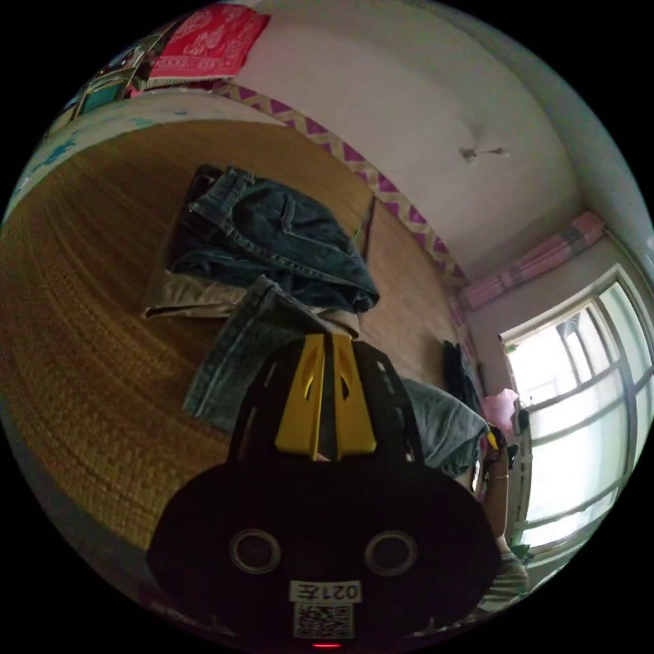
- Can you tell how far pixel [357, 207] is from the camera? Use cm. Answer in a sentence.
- The distance between the lens and pixel [357, 207] is 105.4 cm.
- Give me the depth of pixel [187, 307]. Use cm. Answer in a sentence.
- In camera coordinates, pixel [187, 307] has a depth of 25.1 cm.
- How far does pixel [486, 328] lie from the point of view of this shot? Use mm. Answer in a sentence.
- From where the picture was taken, pixel [486, 328] is about 1815 mm away.
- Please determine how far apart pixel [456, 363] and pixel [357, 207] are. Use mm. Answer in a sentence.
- Taking depth into account, pixel [456, 363] and pixel [357, 207] are 1093 mm apart.
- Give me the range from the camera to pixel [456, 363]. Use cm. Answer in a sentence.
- Pixel [456, 363] sits 90.5 cm from the camera.
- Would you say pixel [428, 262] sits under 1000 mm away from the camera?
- No.
